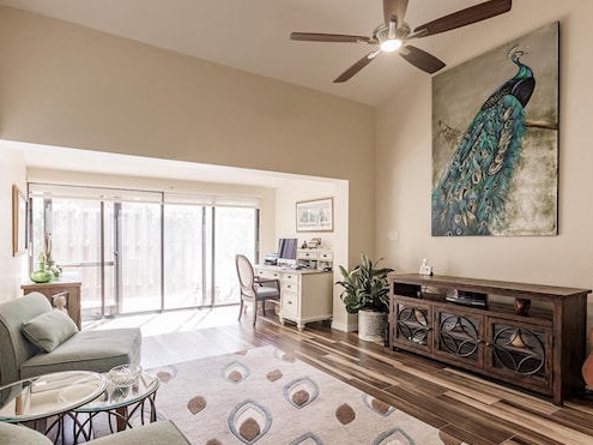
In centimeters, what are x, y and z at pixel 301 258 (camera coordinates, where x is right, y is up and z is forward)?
(7, -57, 559)

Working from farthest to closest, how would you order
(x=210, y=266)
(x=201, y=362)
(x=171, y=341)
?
(x=210, y=266) > (x=171, y=341) > (x=201, y=362)

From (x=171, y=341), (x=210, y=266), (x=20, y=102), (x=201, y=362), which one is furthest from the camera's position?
(x=210, y=266)

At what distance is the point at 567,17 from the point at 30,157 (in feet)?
18.4

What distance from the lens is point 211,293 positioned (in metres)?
6.21

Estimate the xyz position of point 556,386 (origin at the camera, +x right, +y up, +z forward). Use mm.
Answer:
(1861, -1182, 2599)

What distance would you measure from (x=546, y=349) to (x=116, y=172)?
533cm

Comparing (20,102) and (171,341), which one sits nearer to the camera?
(20,102)

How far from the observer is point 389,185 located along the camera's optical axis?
184 inches

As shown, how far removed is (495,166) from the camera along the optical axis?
3.51m

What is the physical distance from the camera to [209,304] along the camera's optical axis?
6174mm

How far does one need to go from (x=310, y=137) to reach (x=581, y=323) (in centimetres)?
308

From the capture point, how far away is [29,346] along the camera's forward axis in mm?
2138

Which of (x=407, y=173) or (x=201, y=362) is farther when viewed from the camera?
(x=407, y=173)

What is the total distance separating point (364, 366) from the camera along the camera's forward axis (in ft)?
11.0

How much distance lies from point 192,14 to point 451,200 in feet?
10.1

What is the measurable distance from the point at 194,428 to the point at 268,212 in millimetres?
4633

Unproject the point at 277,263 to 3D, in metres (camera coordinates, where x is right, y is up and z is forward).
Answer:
(-0.32, -0.68, 5.88)

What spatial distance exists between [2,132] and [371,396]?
3384 mm

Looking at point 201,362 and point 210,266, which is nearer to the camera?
point 201,362

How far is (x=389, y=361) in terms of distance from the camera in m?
3.48

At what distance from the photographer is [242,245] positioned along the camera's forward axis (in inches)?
254

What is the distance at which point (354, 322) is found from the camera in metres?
4.60
